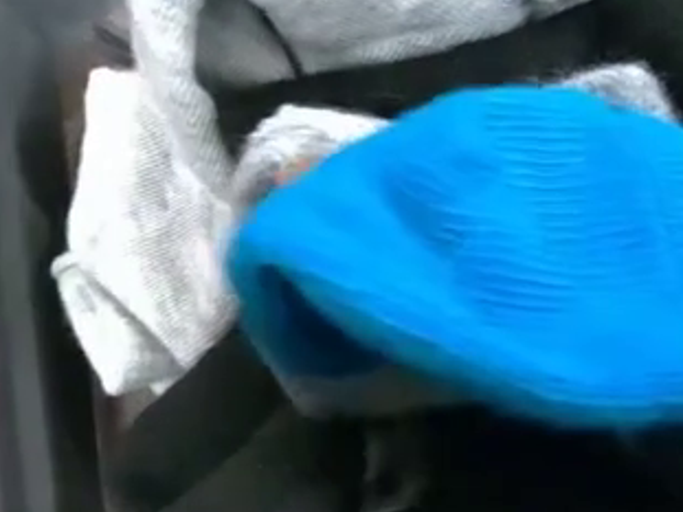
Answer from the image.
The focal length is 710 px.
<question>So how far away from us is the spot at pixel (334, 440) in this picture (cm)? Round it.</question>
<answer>8cm</answer>
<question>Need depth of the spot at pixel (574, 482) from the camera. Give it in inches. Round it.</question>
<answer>3in</answer>
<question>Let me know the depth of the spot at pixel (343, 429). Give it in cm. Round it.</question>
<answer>8cm</answer>
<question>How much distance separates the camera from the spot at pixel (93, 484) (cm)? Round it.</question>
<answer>17cm</answer>
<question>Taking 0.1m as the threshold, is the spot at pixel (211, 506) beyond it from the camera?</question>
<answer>Nope</answer>
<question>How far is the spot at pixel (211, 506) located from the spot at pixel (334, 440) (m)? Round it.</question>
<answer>0.02m</answer>
